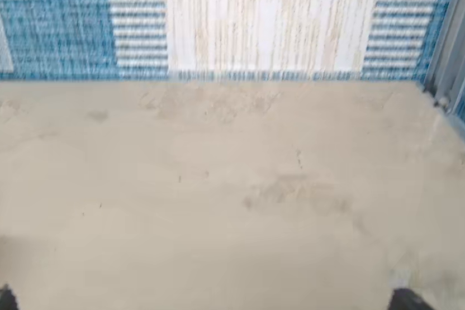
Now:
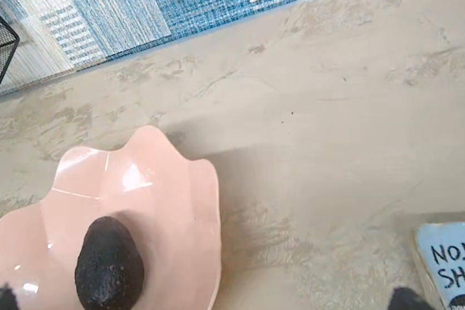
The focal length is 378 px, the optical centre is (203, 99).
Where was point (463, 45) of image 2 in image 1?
[315, 176]
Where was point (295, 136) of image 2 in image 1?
[90, 237]
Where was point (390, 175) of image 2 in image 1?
out of view
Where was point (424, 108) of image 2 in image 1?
[256, 240]
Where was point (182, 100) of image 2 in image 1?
out of view
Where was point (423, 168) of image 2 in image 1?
out of view
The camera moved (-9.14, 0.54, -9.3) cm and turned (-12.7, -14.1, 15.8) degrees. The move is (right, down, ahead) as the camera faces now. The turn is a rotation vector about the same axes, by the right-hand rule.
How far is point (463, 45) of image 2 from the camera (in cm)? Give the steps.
Match in image 1: (315, 176)
Lens distortion: small, but non-square pixels can throw off triangulation
Estimated depth ≈ 40.4 cm
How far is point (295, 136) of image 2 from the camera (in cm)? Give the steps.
Match in image 1: (90, 237)
Lens distortion: small, but non-square pixels can throw off triangulation
Estimated depth ≈ 40.7 cm
